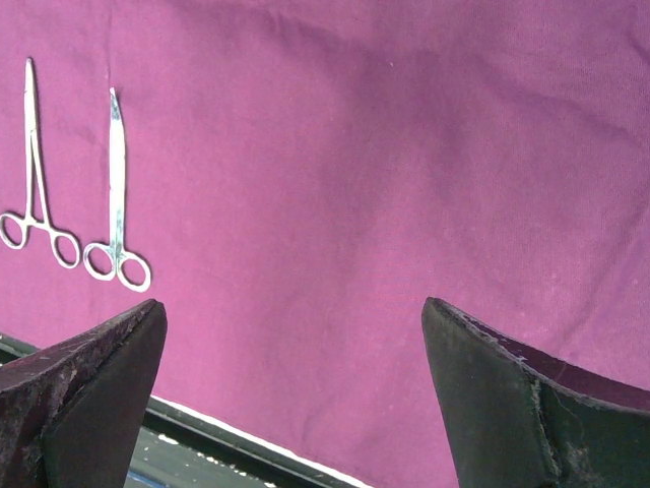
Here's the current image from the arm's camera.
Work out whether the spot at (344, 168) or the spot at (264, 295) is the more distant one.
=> spot at (264, 295)
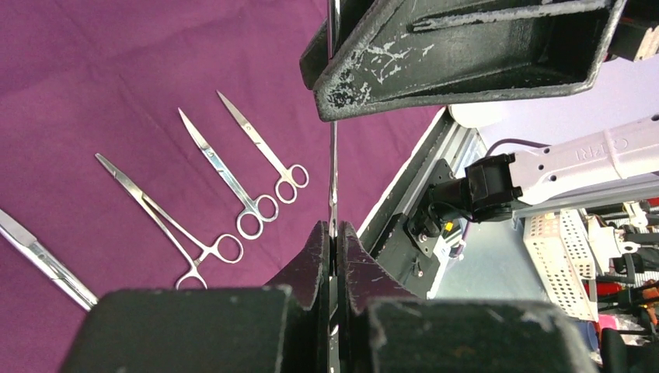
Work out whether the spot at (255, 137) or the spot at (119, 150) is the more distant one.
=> spot at (255, 137)
